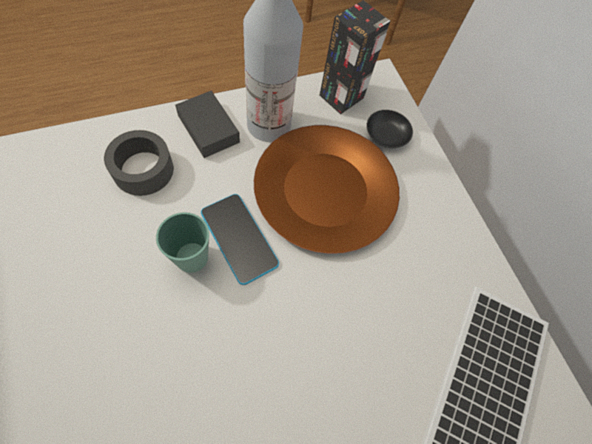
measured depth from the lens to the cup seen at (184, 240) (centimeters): 67.3
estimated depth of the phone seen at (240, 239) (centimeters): 69.3
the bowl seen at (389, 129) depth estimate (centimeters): 82.8
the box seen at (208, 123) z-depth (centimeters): 75.6
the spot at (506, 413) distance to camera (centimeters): 60.4
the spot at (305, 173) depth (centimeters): 76.5
